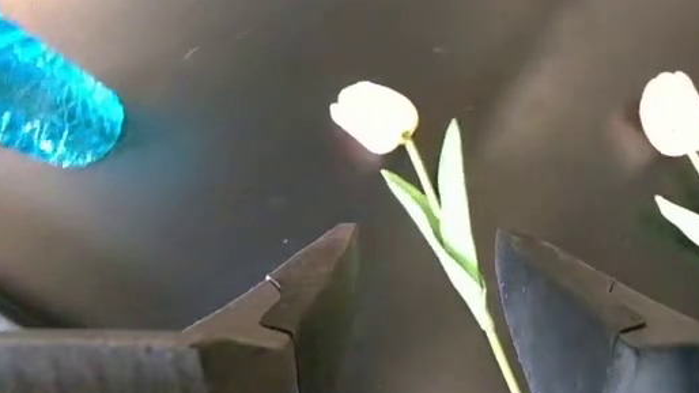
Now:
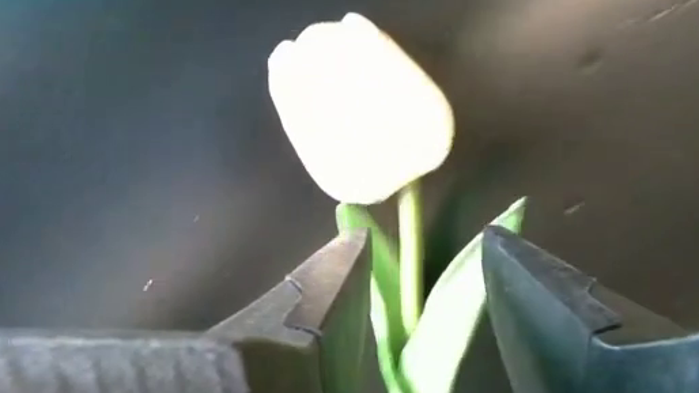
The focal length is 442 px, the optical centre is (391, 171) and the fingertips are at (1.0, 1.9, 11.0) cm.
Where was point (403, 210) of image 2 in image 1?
[411, 154]
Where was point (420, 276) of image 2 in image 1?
[433, 186]
